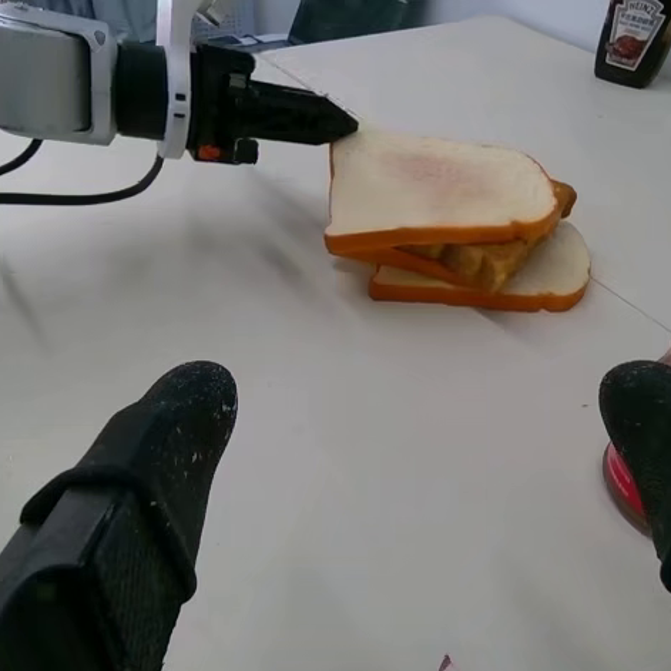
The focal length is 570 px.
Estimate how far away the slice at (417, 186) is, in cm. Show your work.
Actual size ≈ 13.2 cm
Endpoints: (331, 194), (547, 176)
Apparent size = √((547 − 331)² + (194 − 176)²) = 217 px
Distance from the camera = focal length × actual size ÷ apparent size = 570 × 13.2 ÷ 217 = 34.7 cm
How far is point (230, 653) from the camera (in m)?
0.19
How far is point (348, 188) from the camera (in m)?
0.33
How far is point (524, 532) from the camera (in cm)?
23.3
